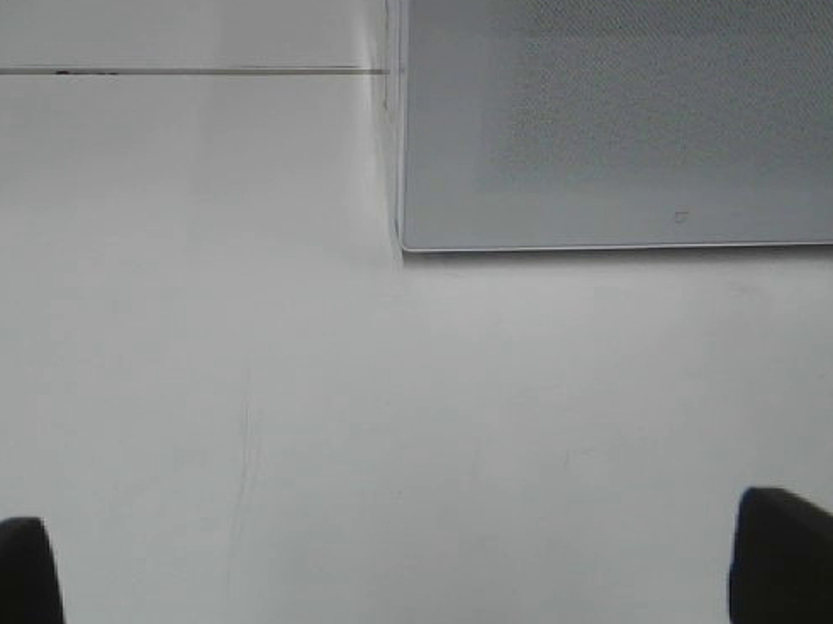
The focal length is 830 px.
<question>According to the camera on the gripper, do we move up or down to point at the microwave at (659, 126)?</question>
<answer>up</answer>
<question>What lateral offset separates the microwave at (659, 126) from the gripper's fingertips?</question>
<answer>right: 14.8 centimeters</answer>
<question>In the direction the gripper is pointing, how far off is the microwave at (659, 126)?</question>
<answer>around 37.5 centimeters</answer>
